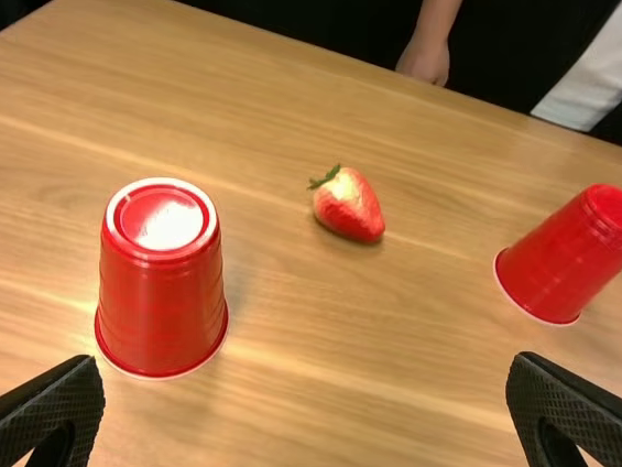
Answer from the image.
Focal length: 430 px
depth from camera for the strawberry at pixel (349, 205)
15.3 inches
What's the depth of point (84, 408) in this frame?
2.9 inches
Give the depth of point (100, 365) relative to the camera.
11.2 inches
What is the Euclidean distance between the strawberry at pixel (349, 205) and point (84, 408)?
12.9 inches
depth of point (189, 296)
9.7 inches
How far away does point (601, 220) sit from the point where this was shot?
13.8 inches
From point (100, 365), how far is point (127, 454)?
2.4 inches
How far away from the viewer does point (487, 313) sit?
15.8 inches
